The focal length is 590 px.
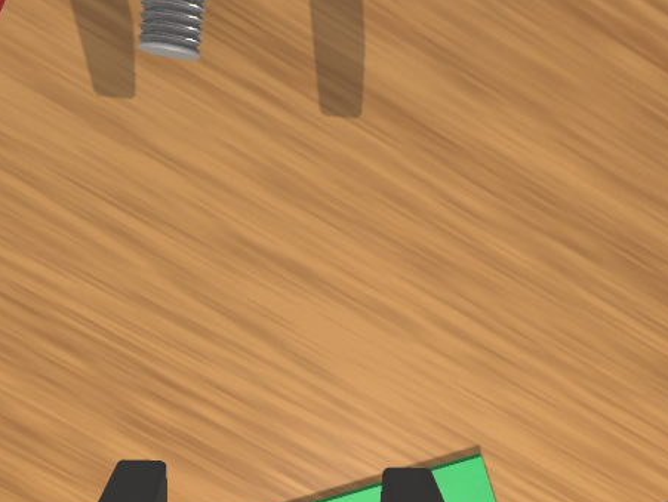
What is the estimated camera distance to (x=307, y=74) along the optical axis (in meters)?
0.162

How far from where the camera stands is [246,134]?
0.536ft

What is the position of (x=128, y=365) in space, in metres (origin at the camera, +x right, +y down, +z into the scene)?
(-0.062, 0.034, 0.172)

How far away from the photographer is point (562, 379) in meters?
0.178

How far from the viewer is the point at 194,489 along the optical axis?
0.179 m

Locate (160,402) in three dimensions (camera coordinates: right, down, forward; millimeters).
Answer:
(-53, 46, 174)

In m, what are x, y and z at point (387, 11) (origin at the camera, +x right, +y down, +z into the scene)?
(0.013, -0.062, 0.160)

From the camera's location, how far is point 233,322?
17.1cm

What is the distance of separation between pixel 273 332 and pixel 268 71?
73mm

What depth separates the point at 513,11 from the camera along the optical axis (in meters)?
0.162

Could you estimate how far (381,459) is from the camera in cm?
18.0

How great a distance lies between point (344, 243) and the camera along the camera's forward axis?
0.169 meters

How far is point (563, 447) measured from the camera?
0.596 ft
